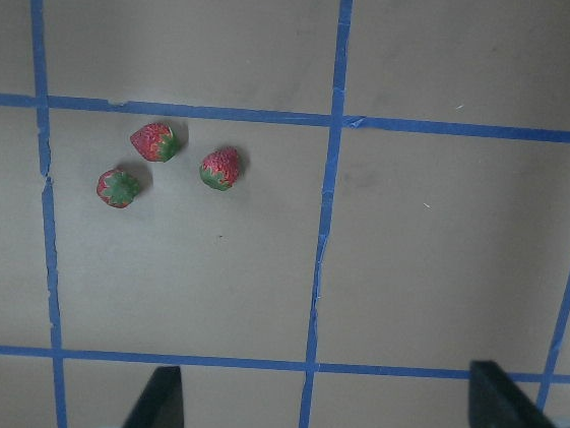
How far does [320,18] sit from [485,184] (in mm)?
200

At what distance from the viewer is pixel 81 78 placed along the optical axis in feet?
1.249

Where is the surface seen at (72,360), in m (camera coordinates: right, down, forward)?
(-0.204, 0.140, 0.455)

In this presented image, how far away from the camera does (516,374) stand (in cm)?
46.8

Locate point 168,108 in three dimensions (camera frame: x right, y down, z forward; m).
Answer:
(-0.097, -0.088, 0.389)

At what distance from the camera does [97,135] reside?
39.5cm

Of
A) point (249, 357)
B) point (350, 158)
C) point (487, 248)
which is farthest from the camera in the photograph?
point (249, 357)

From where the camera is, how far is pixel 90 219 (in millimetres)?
415

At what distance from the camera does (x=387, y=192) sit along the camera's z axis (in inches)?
16.23

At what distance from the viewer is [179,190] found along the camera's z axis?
41.0 cm

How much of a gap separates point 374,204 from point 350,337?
5.20 inches

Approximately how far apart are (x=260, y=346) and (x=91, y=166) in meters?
0.225

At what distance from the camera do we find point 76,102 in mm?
386

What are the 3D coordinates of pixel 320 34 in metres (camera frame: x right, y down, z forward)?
(0.028, -0.144, 0.373)

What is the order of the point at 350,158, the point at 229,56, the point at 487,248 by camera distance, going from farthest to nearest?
the point at 487,248, the point at 350,158, the point at 229,56

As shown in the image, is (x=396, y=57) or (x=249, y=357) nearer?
(x=396, y=57)

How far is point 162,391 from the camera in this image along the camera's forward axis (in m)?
0.129

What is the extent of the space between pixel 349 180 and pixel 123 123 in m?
0.196

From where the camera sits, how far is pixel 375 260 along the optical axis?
1.412 feet

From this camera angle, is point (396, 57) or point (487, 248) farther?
point (487, 248)

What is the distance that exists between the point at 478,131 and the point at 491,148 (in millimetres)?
20

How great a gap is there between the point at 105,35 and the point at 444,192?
0.311 meters

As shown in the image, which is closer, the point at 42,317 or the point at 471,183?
the point at 471,183
